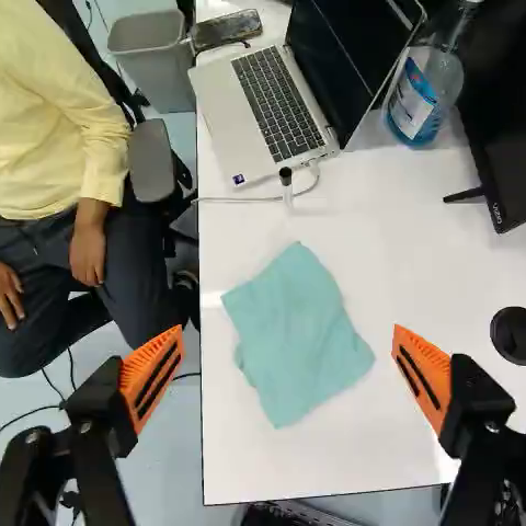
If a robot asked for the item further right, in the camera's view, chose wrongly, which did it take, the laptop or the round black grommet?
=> The laptop
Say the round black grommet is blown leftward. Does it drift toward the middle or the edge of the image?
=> The middle
